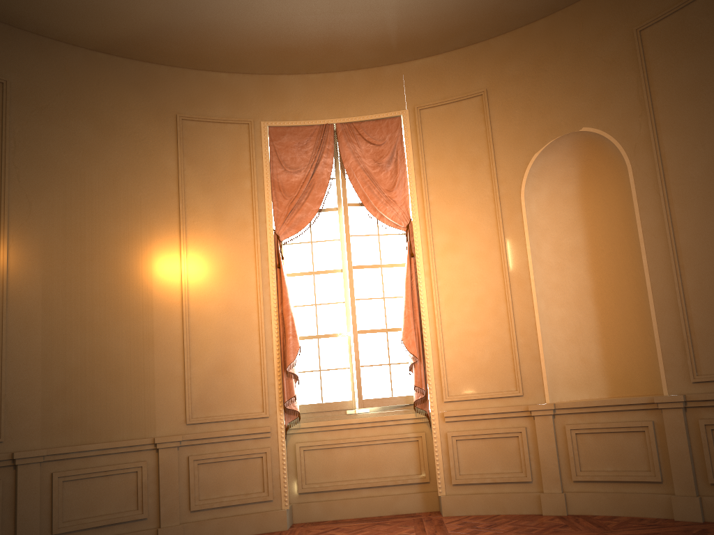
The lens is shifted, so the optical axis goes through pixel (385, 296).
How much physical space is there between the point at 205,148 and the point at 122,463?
9.39 ft

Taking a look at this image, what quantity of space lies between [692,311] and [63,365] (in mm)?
4779

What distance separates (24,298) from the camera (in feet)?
15.5

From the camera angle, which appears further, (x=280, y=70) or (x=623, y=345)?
(x=280, y=70)

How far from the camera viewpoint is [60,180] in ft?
16.6

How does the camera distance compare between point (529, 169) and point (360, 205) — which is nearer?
point (529, 169)

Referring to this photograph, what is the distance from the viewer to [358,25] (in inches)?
212

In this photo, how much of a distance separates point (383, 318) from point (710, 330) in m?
2.75

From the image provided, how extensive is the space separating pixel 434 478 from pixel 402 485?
0.30m

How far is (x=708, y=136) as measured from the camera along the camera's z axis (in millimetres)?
4464

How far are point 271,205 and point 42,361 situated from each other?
2.33 meters

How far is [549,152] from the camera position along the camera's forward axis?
5.48m

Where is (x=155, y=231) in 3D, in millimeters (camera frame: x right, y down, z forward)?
(-2014, -565, 5422)

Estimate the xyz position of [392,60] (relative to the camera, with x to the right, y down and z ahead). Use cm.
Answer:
(6, -229, 599)

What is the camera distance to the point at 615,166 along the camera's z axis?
17.5ft

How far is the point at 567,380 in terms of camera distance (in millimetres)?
5363

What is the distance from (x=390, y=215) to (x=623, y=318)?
227 cm

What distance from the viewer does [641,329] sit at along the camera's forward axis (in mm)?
5152

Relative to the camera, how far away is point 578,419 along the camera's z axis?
5.03 meters

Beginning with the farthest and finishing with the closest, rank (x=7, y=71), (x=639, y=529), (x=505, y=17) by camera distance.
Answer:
(x=505, y=17) → (x=7, y=71) → (x=639, y=529)

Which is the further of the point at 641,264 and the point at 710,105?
the point at 641,264

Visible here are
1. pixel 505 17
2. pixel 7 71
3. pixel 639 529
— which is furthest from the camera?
pixel 505 17

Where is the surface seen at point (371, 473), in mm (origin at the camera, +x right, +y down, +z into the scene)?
(-125, 1630, 5679)
